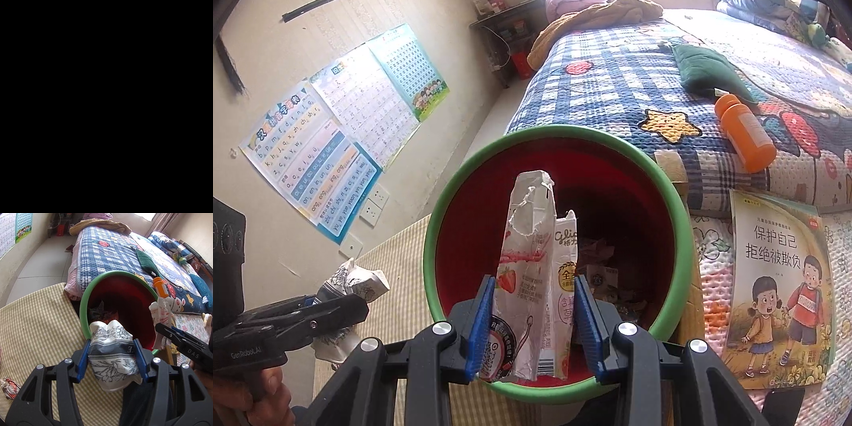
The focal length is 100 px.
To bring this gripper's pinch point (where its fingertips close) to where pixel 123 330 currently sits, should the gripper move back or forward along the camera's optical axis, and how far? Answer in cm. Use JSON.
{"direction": "back", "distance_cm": 2.0}

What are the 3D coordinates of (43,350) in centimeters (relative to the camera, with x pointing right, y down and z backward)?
(-17.5, 8.7, -22.9)

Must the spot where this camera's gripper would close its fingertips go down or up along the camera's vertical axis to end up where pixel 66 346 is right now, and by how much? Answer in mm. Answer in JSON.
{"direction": "down", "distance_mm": 44}

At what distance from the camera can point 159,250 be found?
3.807ft

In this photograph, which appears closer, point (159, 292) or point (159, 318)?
point (159, 318)

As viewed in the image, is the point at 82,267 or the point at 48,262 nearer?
the point at 82,267

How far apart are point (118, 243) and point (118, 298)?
594 millimetres

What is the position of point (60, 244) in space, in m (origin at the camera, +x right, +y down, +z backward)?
(-0.821, -1.277, -1.237)

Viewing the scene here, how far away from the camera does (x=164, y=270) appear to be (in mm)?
713

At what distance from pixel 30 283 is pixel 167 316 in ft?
3.810

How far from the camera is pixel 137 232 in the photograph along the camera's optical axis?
5.937 feet

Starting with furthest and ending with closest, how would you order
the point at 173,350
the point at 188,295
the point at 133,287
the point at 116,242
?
1. the point at 188,295
2. the point at 116,242
3. the point at 173,350
4. the point at 133,287

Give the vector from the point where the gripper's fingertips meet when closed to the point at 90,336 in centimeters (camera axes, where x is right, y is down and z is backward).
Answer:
(-4.0, 0.3, -6.7)

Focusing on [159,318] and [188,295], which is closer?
[159,318]

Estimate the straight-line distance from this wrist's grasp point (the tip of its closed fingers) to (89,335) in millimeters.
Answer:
79

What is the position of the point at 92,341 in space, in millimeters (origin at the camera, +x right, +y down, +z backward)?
(-15, 24, -106)

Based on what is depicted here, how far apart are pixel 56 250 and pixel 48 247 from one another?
0.725ft

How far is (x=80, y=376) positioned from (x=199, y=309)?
1.239 metres

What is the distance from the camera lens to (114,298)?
0.381 meters

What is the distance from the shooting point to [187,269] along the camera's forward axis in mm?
1218

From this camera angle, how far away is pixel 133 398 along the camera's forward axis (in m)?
0.201

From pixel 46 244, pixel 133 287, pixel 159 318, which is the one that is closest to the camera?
pixel 159 318

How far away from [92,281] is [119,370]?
0.636ft

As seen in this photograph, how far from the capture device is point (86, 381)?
0.751ft

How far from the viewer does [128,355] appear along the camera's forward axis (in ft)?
0.309

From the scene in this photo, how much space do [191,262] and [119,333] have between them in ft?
7.653

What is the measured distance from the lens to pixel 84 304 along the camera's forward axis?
20.3 cm
